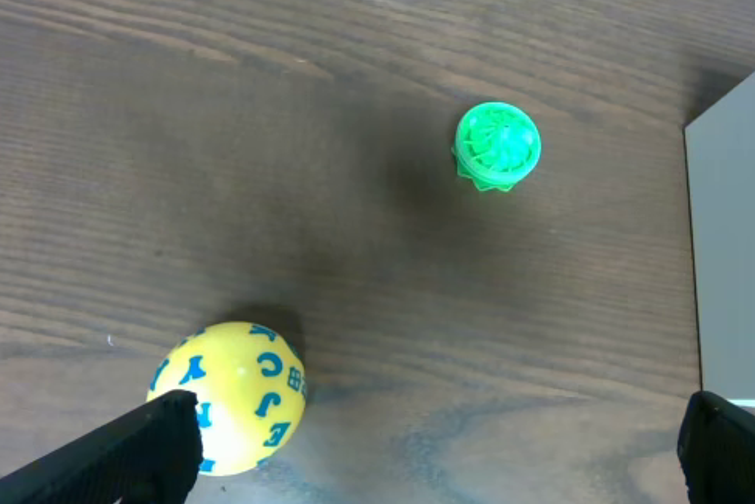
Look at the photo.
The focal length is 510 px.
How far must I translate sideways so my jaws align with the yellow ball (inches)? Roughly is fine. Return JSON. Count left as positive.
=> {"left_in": 3}
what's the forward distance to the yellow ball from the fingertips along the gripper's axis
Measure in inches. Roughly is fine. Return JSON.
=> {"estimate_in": 4}
